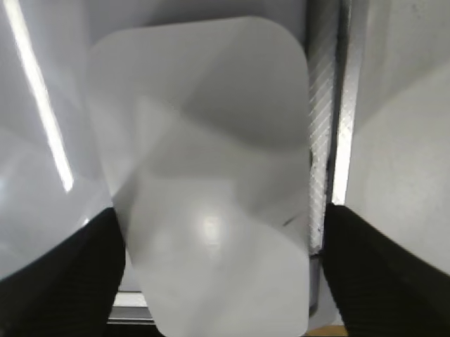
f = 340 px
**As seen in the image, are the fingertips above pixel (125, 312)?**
Yes.

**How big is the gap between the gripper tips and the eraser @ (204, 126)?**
Approx. 40 mm.

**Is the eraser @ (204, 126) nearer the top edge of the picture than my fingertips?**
Yes.

